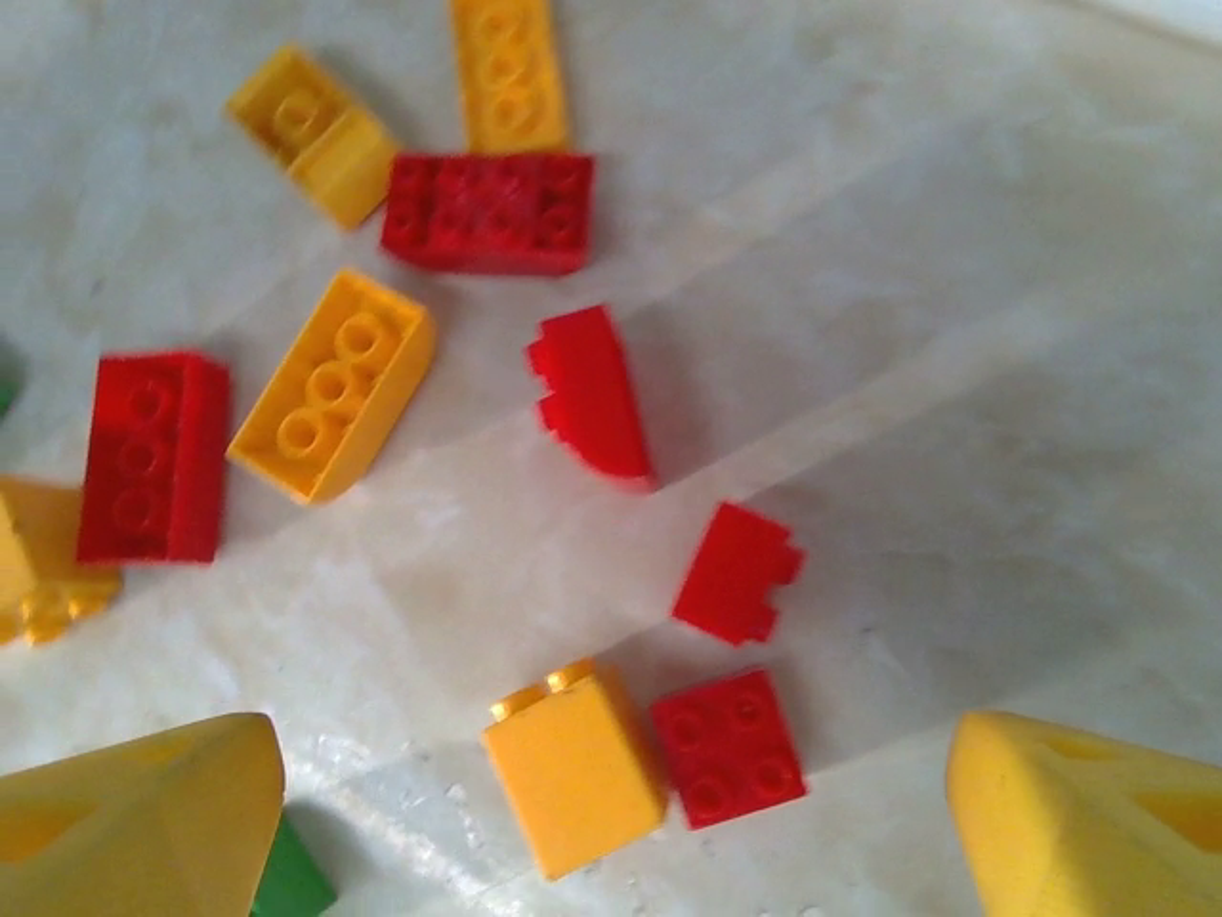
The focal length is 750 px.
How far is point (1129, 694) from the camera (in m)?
0.192
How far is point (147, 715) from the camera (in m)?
0.229
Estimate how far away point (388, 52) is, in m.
0.258
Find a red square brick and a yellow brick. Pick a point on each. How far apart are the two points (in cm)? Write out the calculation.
Red square brick: pixel (730, 744), depth ≈ 18.5 cm
Yellow brick: pixel (573, 767), depth ≈ 17.8 cm
Offset across the image ≈ 3.8 cm
Depth offset = 18.5 − 17.8 = 0.7 cm
Distance = √(offset across the image² + depth offset²) = √(3.8² + 0.7²) = 3.9 cm
